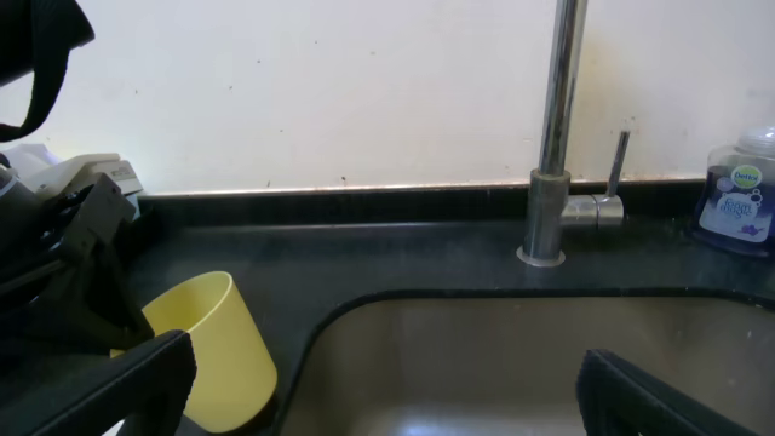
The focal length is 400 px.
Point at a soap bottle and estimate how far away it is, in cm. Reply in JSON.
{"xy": [736, 199], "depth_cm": 41.2}
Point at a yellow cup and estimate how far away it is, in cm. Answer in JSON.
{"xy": [214, 349], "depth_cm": 22.6}
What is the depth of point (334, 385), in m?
0.36
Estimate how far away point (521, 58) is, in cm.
43.5
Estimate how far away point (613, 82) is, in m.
0.45
